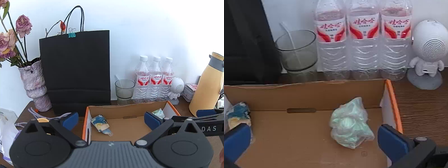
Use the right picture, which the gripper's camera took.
[request] So how far away from us is the crumpled green plastic bag near (x=351, y=126) in this picture?
[reply] 12 in.
[request] Determine whether the crumpled green plastic bag near (x=351, y=126) is narrower than 1 in. True or false?
[reply] False.
[request] How far off is the open cardboard box near (x=303, y=96) from whoever took this picture?
[reply] It's about 15 in away.
